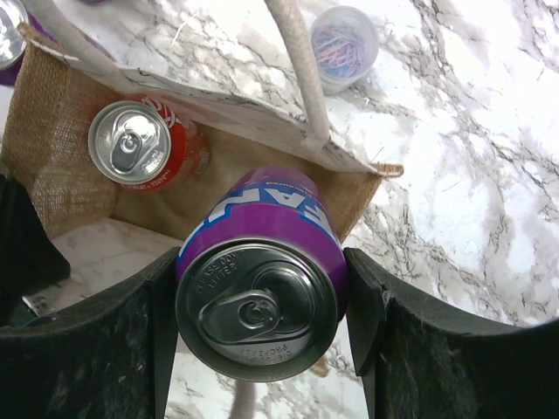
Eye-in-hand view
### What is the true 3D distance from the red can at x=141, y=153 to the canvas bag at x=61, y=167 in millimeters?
62mm

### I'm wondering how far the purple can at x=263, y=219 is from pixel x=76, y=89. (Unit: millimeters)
162mm

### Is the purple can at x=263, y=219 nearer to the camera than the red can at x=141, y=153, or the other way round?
The purple can

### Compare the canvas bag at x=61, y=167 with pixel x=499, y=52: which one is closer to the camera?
The canvas bag at x=61, y=167

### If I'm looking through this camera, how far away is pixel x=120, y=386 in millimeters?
80mm

